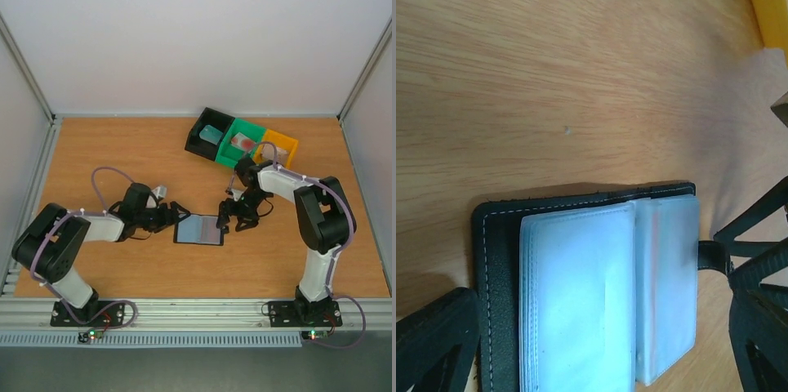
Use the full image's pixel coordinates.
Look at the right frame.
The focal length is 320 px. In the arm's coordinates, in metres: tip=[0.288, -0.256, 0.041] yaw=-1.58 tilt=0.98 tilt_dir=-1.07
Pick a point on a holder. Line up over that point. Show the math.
Holder: pixel (588, 364)
Going straight down, the gripper lands at: (546, 288)
Gap right in the picture ≈ 0.021 m
Gap up in the picture ≈ -0.036 m
Picture right, in the arm's axes = (cos(yaw), sin(yaw)) = (cos(-1.58), sin(-1.58)) = (-0.009, -1.000)
Picture up, in the arm's axes = (-sin(yaw), cos(yaw)) = (1.000, -0.009)
Move = gap right × picture right + gap up × picture up = 0.021 × (-0.009, -1.000) + (-0.036) × (1.000, -0.009) = (-0.036, -0.021) m
Target = tip + move = (0.288, -0.256) + (-0.036, -0.021) = (0.252, -0.277) m
Distance to move = √((-0.036)² + (-0.021)²) = 0.042 m
Lined up before moving (within 0.02 m)? 0.042 ≥ 0.02, so no
